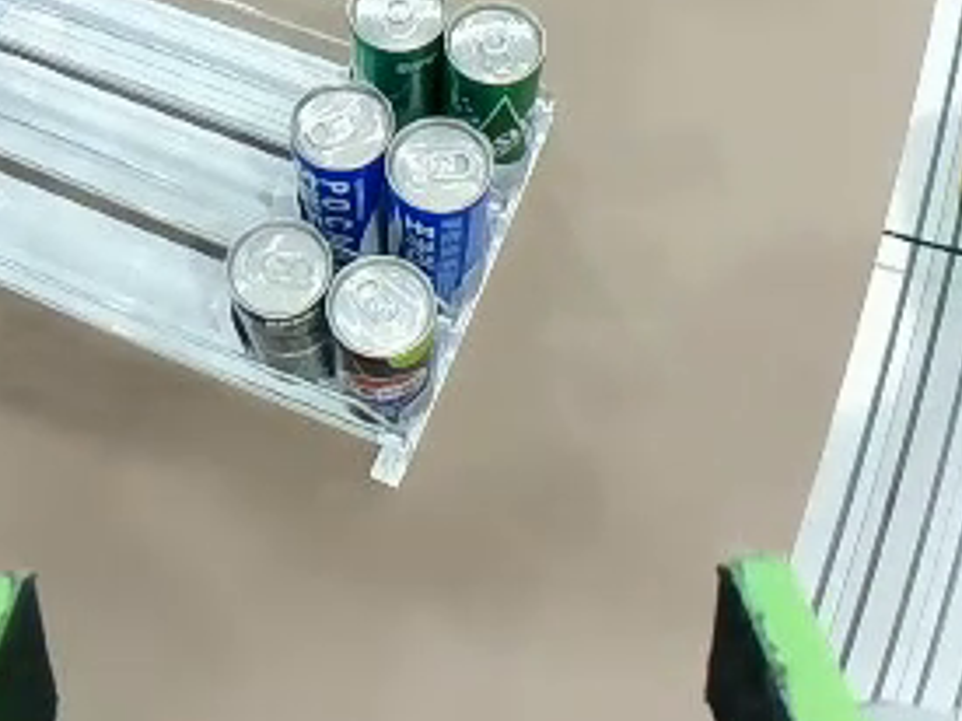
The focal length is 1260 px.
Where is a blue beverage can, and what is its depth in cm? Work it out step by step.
Pixel: (442, 159)
Endpoints: (393, 213), (487, 213)
Size in the image = 487 - 393 = 94 px
Real size ~ 4.5 cm
Distance from the camera = focal length * real size / size in the image = 1260 * 4.5 / 94 = 60.3 cm
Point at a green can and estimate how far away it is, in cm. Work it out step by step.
Pixel: (498, 47)
Endpoints: (449, 85), (536, 85)
Size in the image = 536 - 449 = 87 px
Real size ~ 4.4 cm
Distance from the camera = focal length * real size / size in the image = 1260 * 4.4 / 87 = 63.7 cm
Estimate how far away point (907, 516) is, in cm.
78.9
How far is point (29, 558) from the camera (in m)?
0.657
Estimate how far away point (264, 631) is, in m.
0.640
